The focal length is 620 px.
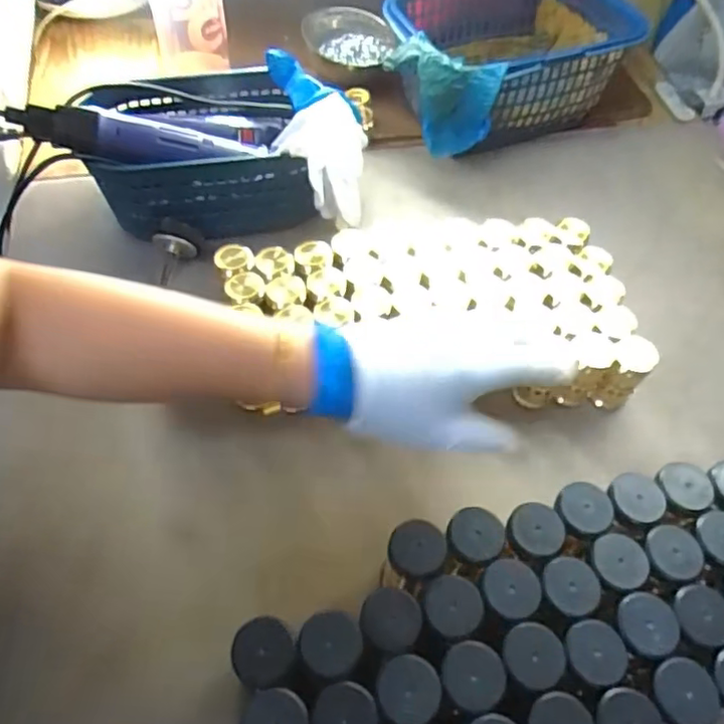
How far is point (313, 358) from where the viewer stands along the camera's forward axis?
0.36 m

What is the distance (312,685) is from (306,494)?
0.534ft

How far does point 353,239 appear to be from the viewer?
51.9cm

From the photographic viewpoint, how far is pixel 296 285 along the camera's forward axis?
0.49m

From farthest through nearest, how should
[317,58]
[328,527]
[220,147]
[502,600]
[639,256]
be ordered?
1. [317,58]
2. [639,256]
3. [220,147]
4. [328,527]
5. [502,600]

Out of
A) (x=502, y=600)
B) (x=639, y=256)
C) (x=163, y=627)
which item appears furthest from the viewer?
(x=639, y=256)

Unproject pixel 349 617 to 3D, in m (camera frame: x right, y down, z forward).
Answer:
(-0.007, 0.141, 0.339)

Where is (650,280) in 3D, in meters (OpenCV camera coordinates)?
(0.274, -0.078, 0.586)

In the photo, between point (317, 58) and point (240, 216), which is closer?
point (240, 216)

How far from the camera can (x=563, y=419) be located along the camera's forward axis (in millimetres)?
500

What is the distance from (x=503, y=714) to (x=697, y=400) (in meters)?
0.33

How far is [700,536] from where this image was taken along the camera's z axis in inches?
14.97

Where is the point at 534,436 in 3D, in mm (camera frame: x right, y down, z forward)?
(135, 59, 484)

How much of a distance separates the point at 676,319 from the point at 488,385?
0.29 meters

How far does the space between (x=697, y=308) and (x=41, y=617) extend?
58.7 centimetres

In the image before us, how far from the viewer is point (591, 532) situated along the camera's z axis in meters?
0.37

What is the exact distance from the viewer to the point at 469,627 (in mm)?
340

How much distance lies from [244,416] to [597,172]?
45.5cm

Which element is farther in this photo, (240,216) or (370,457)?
(240,216)

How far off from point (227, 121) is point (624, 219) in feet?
1.33

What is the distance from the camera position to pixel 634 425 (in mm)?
505

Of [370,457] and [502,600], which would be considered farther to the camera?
[370,457]

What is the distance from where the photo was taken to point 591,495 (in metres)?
0.39
